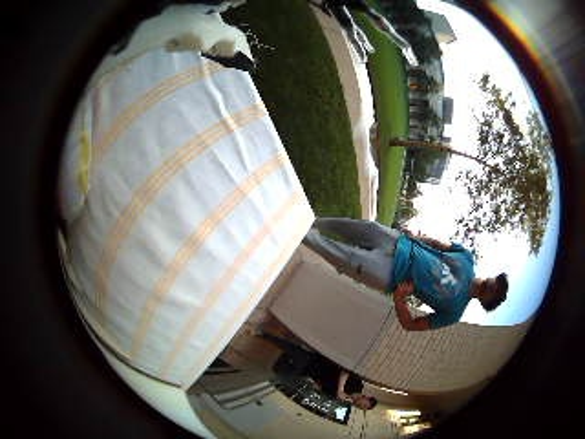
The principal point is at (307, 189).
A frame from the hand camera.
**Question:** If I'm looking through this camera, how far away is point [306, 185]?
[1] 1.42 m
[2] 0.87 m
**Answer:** 1

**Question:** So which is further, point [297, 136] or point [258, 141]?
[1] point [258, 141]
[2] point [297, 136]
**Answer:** 2

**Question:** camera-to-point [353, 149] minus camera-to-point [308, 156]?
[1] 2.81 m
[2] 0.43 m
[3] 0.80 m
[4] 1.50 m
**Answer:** 3

